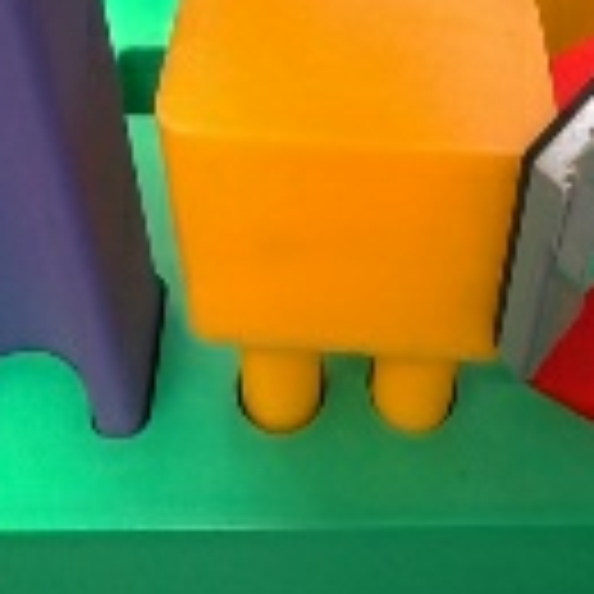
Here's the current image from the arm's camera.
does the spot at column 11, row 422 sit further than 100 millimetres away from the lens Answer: Yes
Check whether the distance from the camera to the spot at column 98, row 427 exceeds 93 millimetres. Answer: Yes
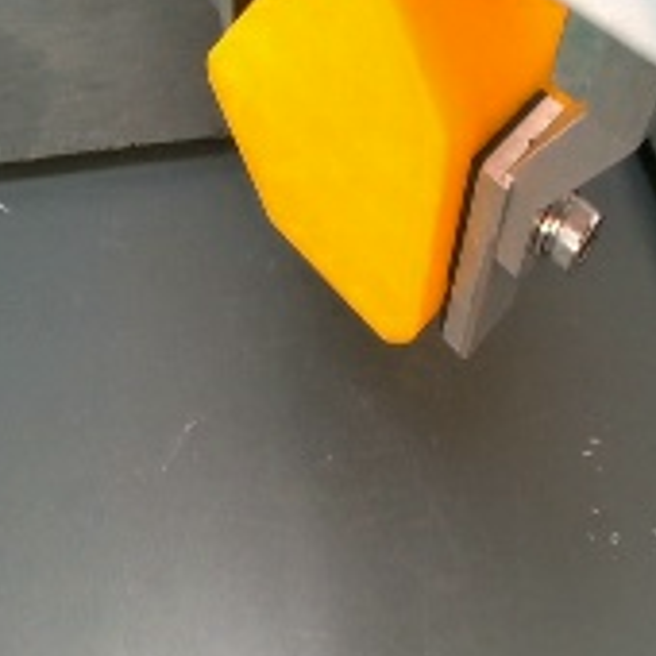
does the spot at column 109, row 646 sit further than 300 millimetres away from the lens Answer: No
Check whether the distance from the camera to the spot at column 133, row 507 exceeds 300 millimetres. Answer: No
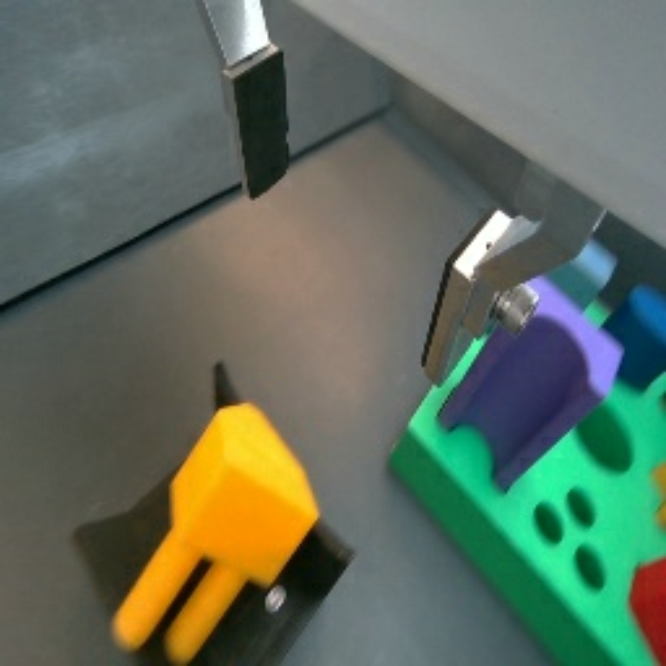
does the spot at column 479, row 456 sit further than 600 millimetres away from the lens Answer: No
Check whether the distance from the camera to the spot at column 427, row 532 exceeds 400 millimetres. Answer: No
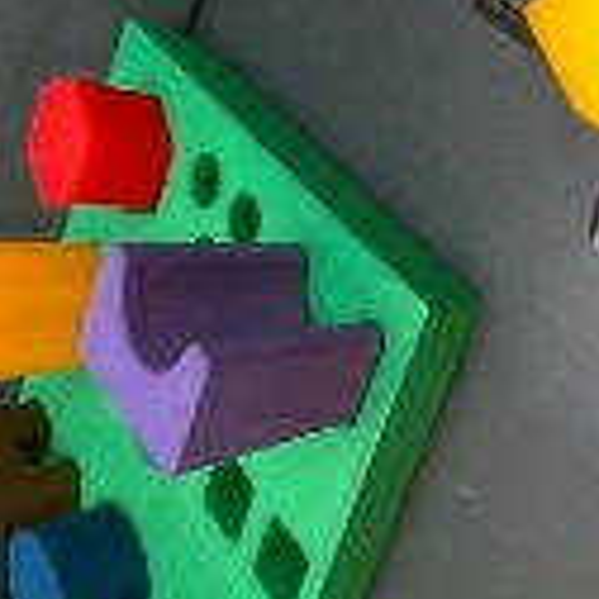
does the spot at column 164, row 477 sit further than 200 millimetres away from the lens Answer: Yes
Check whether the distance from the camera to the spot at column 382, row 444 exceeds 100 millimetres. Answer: Yes
